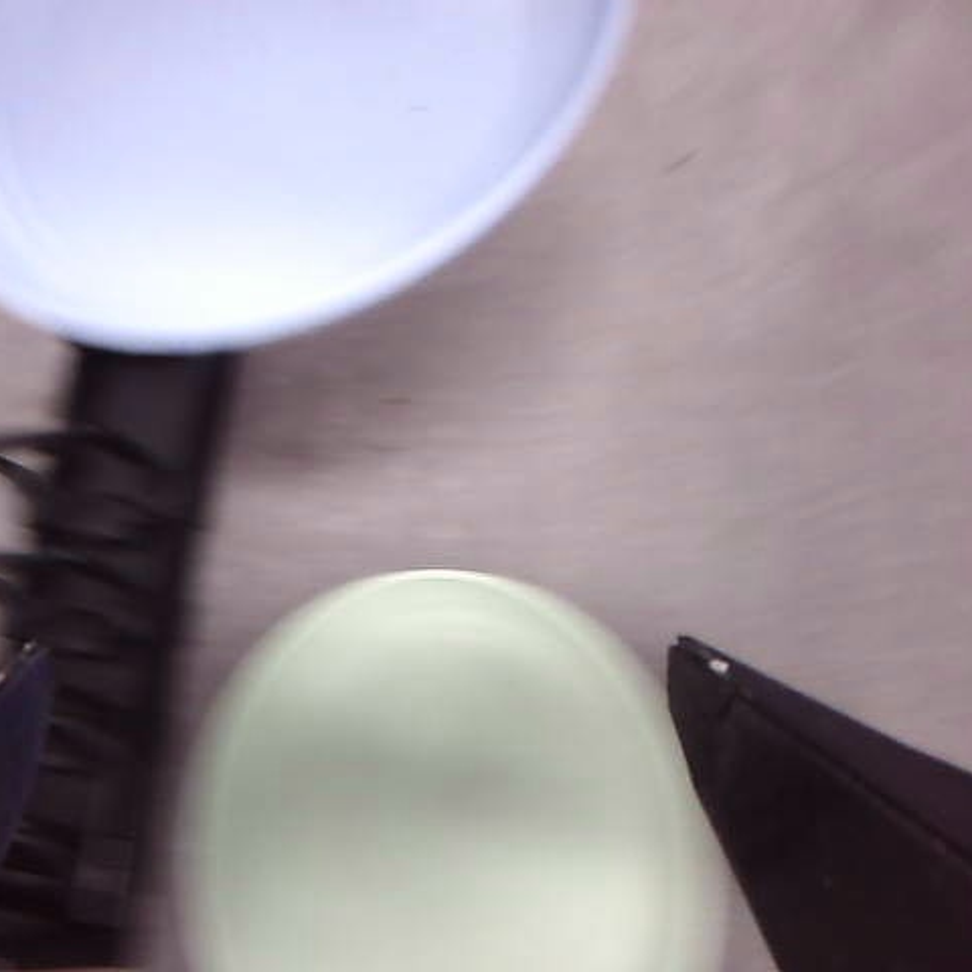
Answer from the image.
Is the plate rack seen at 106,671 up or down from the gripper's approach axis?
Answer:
To aim directly at the plate rack seen at 106,671, the end effector must shift, in its own frame, down.
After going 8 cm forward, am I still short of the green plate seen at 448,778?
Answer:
Yep.
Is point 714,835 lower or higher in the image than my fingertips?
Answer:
In the image, point 714,835 appears lower than the fingertips.
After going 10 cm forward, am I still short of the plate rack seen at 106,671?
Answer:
Yep.
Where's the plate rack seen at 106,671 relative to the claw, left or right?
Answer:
Left, I think.
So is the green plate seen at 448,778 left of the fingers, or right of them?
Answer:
Should be right.
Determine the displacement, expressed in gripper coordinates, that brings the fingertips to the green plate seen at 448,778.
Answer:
It's 3.3 cm right, 15.7 cm down and 17.8 cm forward.
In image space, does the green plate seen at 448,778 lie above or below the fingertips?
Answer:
In the image, the green plate seen at 448,778 is below the fingertips.
